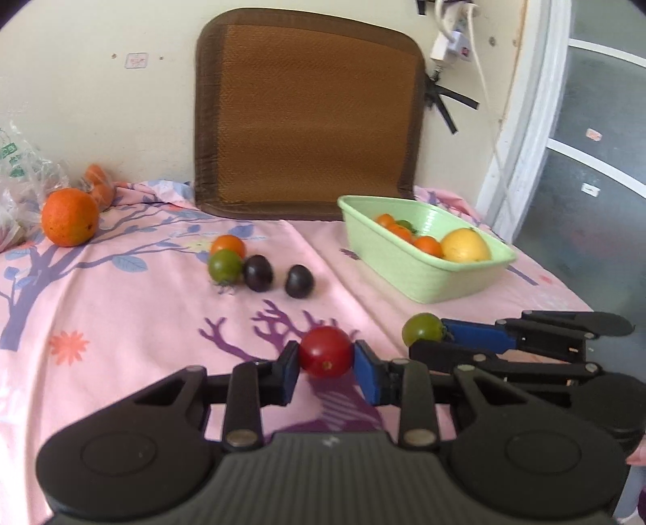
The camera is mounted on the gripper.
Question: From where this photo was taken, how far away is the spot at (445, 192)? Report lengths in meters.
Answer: About 0.590 m

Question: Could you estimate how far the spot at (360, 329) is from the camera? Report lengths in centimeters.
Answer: About 22.1 cm

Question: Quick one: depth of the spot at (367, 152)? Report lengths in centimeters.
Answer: About 48.1 cm

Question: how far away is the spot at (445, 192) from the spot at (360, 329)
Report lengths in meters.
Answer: About 0.484 m

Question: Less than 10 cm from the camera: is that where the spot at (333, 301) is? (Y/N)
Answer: N

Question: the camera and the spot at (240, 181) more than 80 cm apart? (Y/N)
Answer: N

